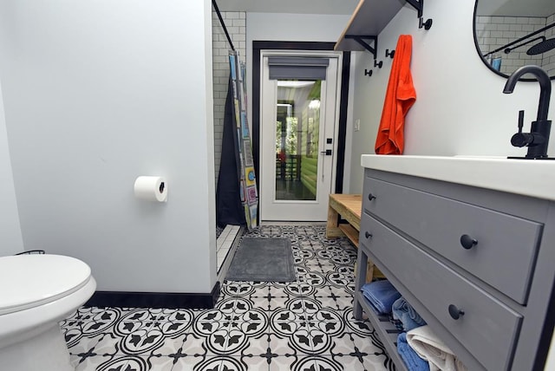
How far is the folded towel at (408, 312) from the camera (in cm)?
89.3
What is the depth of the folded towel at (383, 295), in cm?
104.5
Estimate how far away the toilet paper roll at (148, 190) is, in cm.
110.2
